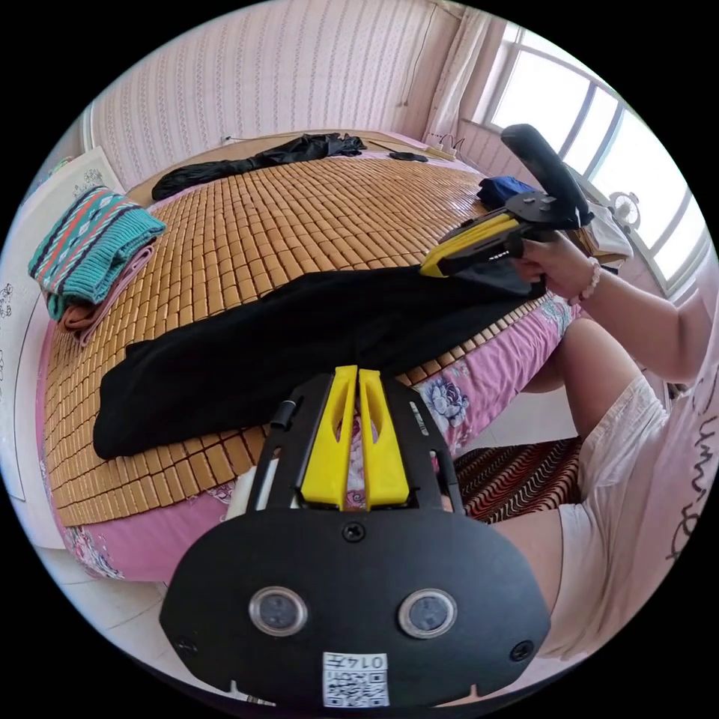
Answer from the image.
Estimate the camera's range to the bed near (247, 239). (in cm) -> 32.3 cm
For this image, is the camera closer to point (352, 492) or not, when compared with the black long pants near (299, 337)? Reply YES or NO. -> YES
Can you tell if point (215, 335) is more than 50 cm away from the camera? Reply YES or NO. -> NO
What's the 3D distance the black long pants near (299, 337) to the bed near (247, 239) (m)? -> 0.266 m
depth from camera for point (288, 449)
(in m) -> 0.072 m
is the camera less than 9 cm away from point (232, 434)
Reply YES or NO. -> NO
